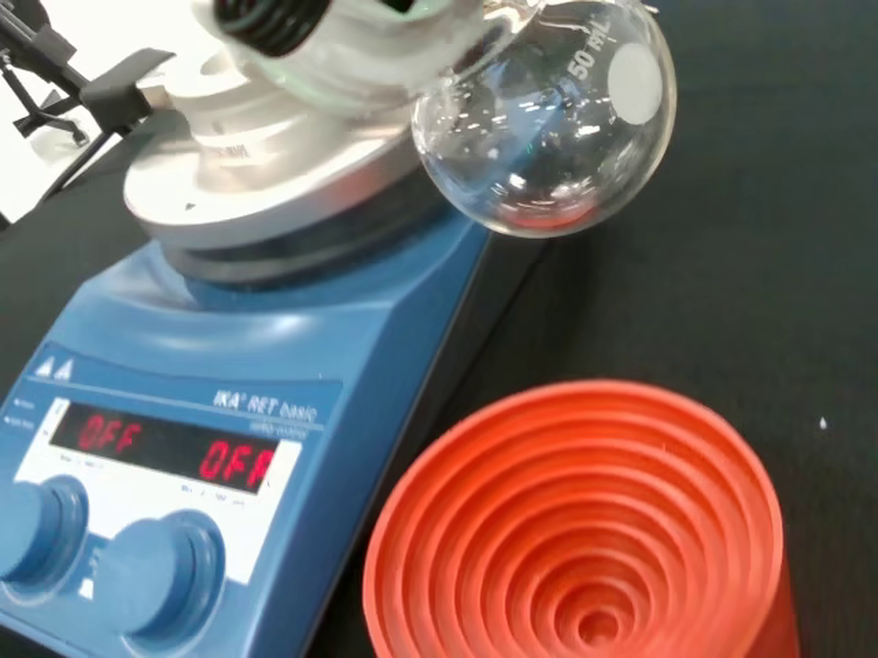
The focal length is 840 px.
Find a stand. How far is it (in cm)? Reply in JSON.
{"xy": [590, 535], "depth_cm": 21.9}
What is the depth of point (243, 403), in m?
0.259
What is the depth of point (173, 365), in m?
0.283
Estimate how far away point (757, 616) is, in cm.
16.8
